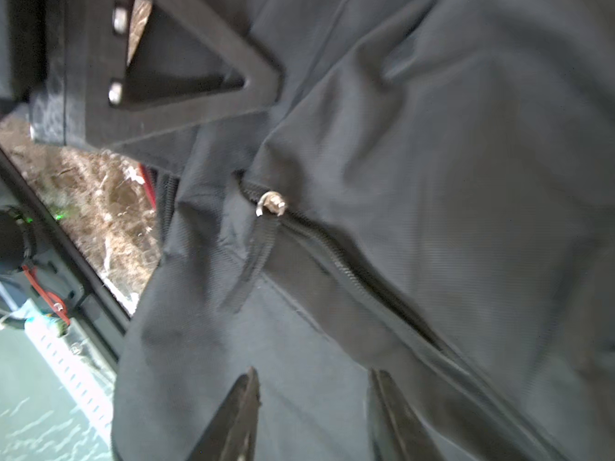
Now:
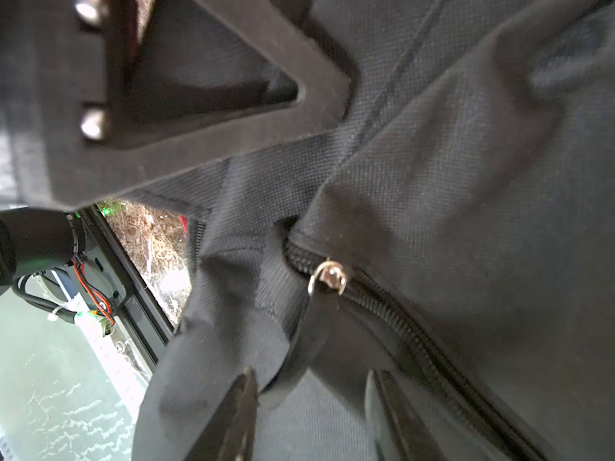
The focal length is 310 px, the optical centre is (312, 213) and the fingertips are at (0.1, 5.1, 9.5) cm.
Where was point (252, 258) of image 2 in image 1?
[215, 205]
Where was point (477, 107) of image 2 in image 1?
[353, 91]
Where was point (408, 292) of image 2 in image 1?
[326, 218]
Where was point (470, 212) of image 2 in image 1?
[361, 158]
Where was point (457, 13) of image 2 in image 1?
[342, 33]
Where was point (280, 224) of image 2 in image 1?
[235, 173]
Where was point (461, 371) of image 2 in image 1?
[364, 267]
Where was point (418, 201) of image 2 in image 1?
[327, 152]
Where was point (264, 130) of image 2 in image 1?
[223, 105]
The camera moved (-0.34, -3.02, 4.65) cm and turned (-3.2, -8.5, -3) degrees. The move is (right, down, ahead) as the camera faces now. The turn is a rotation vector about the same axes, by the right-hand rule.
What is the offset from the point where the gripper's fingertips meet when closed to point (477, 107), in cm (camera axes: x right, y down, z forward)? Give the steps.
Same point in image 1: (353, 91)
Lens distortion: small
Without the rotation = (353, 91) rotated by (3.2, 8.5, 3) degrees = (410, 70)
Disparity in x = 410 - 477 = -67 px
Pixels from centre = 410 - 312 = 98 px
Depth = (focal length · move right - pixels from centre · move ahead) / disparity = (310 · (-0.34) - 98 · 4.65) / (-67) = (-105.4 - 455.7) / (-67) = -561.1 / (-67) = 8.4 cm
Right of the camera ≈ 4.5 cm
Down from the camera ≈ -2.7 cm
Offset = (right, down, depth) - fingertips = (4.5, -2.7, 8.4) - (0.1, 5.1, 9.5) = (4.4, -7.8, -1.1) cm
Between the fingers? no
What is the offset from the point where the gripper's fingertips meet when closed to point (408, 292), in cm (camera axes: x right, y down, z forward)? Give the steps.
Same point in image 1: (326, 218)
Lens distortion: small
Without the rotation = (326, 218) rotated by (3.2, 8.5, 3) degrees = (373, 203)
Disparity in y = 203 - 292 = -89 px
Pixels from centre = 203 - 213 = -10 px
Depth = (focal length · move down - pixels from centre · move ahead) / disparity = (310 · (-3.02) - (-10) · 4.65) / (-89) = (-936.2 - (-46.5)) / (-89) = -889.7 / (-89) = 10.0 cm
Right of the camera = (x - centre x) · depth / focal length = (408 - 312) · 10.0 / 310 = 3.1 cm
Down from the camera = (y - centre y) · depth / focal length = (292 - 213) · 10.0 / 310 = 2.5 cm
Offset = (right, down, depth) - fingertips = (3.1, 2.5, 10.0) - (0.1, 5.1, 9.5) = (3.0, -2.6, 0.5) cm
Between the fingers? no
